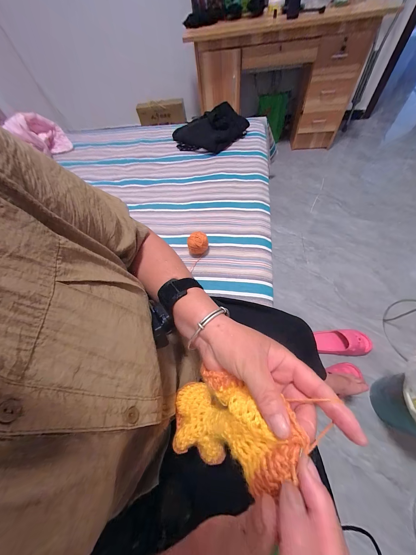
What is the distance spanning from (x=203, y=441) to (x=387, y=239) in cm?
157.6

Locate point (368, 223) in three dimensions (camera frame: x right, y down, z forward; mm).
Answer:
(1114, -372, 1337)

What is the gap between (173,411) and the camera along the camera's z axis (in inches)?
10.41

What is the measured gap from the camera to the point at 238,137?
0.987 meters

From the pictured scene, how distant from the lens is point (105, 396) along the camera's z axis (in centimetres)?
16.9

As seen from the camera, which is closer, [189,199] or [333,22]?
[189,199]

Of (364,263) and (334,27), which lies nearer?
(364,263)

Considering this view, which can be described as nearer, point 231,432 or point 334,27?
point 231,432

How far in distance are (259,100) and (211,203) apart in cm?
210.9

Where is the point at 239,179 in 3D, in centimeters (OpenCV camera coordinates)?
(13.2, -40.4, 80.0)

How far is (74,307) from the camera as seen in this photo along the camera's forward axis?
0.161m

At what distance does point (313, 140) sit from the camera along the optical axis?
1.936 m

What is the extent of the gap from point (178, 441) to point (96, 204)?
312 millimetres

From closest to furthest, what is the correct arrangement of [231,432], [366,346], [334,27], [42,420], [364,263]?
[42,420]
[231,432]
[366,346]
[364,263]
[334,27]

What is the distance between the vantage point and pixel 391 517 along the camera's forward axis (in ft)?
2.140

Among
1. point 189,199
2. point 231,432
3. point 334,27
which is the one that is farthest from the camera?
point 334,27

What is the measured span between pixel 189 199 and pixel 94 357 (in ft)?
2.360

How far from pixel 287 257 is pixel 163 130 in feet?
3.571

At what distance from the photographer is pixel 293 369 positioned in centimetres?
18.3

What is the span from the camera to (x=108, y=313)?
0.180 meters

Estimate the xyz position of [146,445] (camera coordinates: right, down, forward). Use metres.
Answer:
(-0.073, 0.198, 0.227)

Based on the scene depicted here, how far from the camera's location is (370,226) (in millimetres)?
1321

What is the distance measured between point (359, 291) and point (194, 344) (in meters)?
1.193
